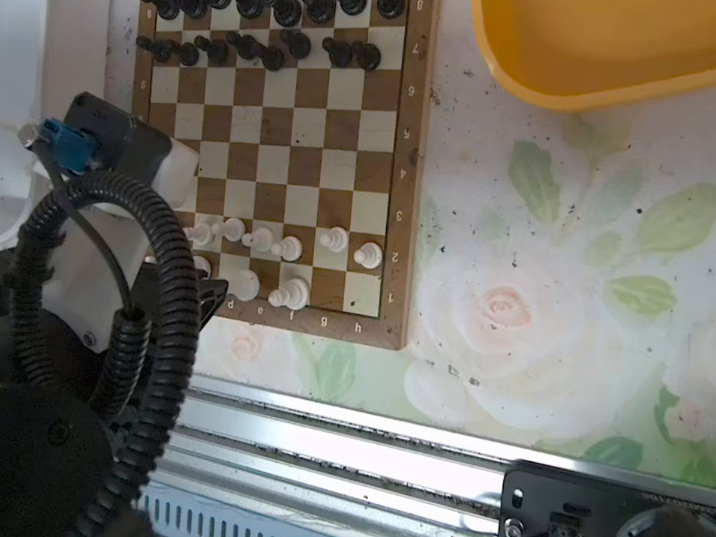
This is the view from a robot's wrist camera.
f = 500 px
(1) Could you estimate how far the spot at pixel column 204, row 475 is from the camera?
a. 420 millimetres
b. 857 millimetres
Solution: a.
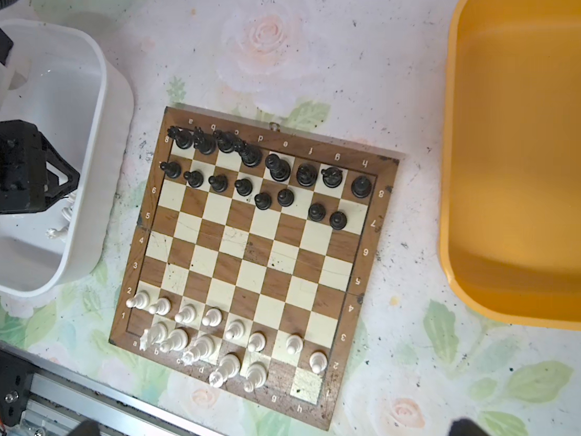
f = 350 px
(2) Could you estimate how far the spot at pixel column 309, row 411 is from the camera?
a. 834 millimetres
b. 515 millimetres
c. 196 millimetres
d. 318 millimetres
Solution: d.
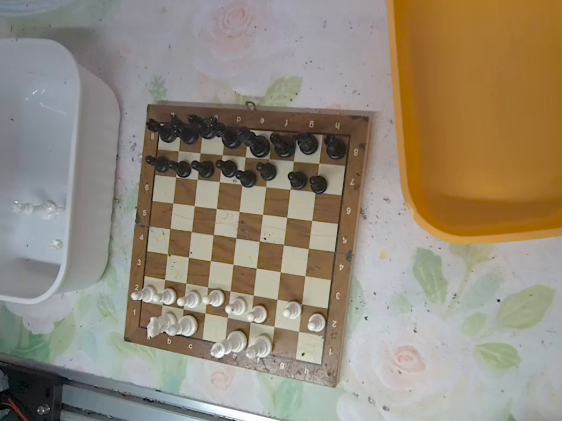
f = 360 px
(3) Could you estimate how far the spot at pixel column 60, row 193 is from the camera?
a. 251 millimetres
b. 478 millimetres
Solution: b.
